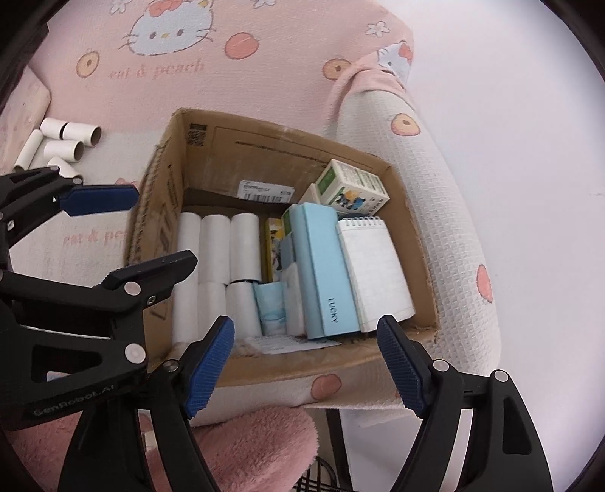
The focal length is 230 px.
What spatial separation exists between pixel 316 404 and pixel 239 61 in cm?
60.3

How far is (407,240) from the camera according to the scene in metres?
0.24

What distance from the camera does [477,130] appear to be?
0.26 m

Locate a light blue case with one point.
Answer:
[325,265]

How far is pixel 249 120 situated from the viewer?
20.9cm

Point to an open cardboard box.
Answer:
[280,148]

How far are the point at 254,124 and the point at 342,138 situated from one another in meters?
0.27

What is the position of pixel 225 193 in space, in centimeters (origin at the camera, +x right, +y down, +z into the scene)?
(-10.2, -7.8, 29.2)

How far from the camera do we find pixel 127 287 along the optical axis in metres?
0.07

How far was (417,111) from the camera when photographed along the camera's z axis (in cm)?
36.2

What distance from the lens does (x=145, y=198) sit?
133 mm

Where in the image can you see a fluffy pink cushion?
(246, 447)

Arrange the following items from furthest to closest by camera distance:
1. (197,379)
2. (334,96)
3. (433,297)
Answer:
1. (334,96)
2. (433,297)
3. (197,379)

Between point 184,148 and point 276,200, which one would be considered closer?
point 184,148

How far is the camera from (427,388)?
0.06 metres

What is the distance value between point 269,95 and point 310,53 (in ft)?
0.40

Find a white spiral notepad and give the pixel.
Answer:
(374, 273)

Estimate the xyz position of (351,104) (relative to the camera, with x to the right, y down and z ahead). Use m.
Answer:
(0.100, -0.296, 0.392)

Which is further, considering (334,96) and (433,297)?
(334,96)

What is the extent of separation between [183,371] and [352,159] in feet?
0.86

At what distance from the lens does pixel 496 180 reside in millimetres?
226
